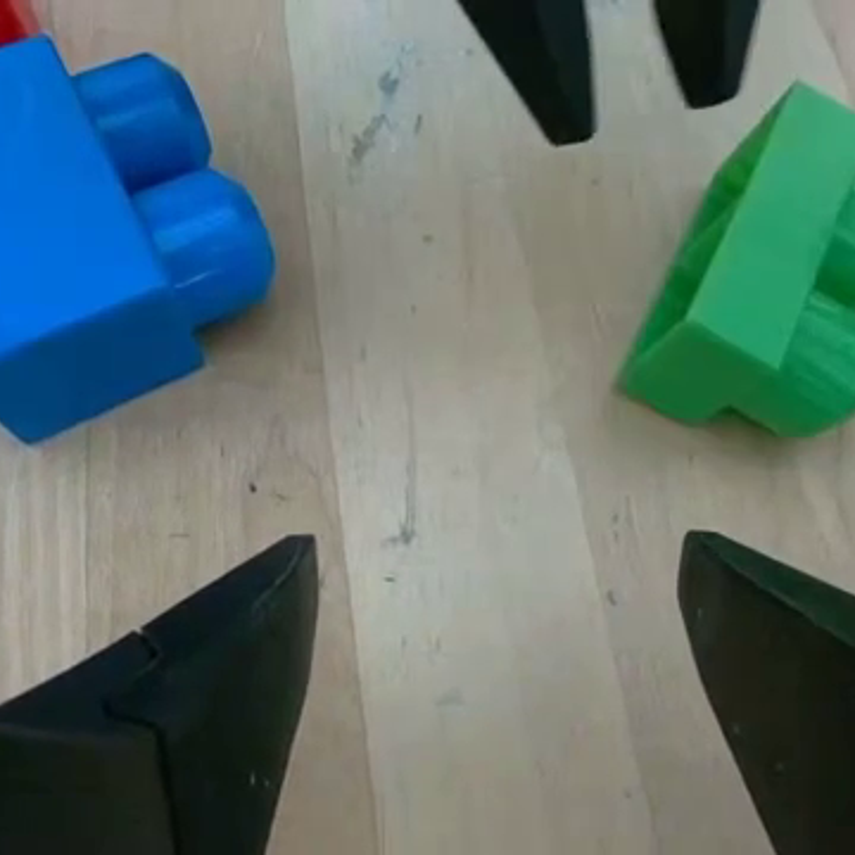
Compared with the fingertips, the blue block located at column 48, row 214 sits off to the side by 7.5 cm left.
From the end effector fingertips to the green block located at column 775, row 262 it is 7.9 cm.
The depth of the blue block located at column 48, row 214 is 13.3 cm.
